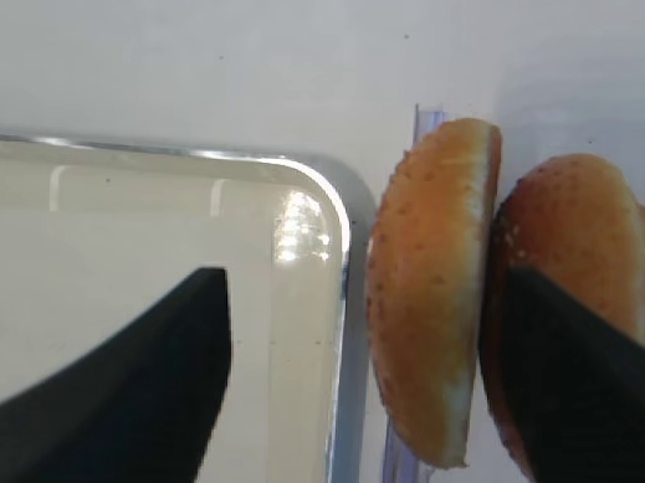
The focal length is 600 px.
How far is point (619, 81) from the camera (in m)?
0.226
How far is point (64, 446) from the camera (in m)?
0.061
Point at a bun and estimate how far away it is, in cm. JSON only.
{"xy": [425, 278], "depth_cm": 12.8}
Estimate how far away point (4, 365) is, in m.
0.257
